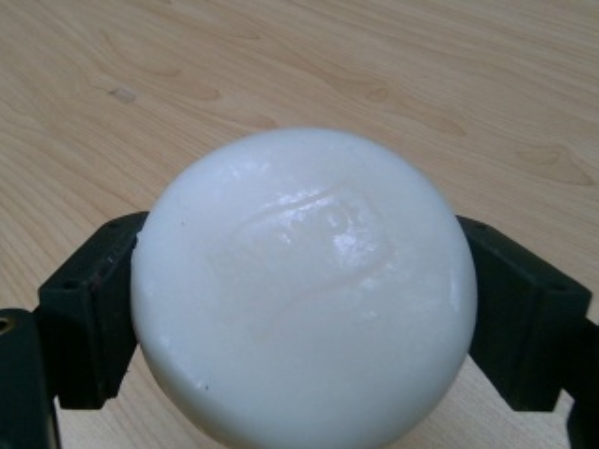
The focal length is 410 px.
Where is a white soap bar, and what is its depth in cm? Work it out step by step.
Position in the image: (304, 277)
Endpoints: (131, 289), (474, 289)
Size in pixels = 474 - 131 = 343 px
Actual size ≈ 6.2 cm
Distance = focal length * actual size / size in pixels = 410 * 6.2 / 343 = 7.4 cm
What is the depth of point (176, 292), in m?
0.072
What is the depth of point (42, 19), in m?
0.356
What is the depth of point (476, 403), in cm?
16.6
